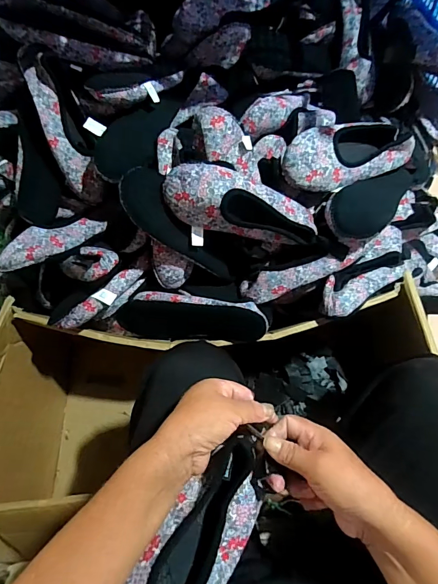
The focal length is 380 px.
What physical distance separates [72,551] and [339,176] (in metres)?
0.61

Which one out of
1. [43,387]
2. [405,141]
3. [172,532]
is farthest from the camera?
[43,387]

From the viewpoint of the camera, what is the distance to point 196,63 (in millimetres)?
779

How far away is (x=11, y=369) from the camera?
68.5 cm

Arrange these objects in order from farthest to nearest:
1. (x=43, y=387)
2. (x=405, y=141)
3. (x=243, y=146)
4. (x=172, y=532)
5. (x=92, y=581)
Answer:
(x=43, y=387) > (x=405, y=141) > (x=243, y=146) > (x=172, y=532) > (x=92, y=581)

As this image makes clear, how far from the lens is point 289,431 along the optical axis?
389 millimetres

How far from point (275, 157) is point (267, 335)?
30.3cm

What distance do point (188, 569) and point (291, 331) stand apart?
0.38 metres

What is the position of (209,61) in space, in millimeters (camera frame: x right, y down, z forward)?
(-19, -476, 779)

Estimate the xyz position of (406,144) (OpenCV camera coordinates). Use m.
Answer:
(0.334, -0.262, 0.669)

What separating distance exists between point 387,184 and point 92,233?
52.9 centimetres

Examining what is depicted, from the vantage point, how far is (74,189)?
0.66 metres

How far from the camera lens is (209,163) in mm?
578

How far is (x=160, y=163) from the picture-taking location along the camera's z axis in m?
0.62

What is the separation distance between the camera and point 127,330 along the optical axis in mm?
707

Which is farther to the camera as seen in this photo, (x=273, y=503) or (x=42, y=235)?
(x=42, y=235)

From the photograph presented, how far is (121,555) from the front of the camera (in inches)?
12.19

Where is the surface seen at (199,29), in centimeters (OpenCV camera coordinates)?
(-3.8, -52.1, 74.7)

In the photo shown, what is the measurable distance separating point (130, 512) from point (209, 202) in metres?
0.39

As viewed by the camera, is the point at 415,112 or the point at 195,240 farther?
the point at 415,112

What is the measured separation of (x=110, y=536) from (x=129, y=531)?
0.055 feet

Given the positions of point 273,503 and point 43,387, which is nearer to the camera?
point 273,503

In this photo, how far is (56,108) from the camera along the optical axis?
62.9cm
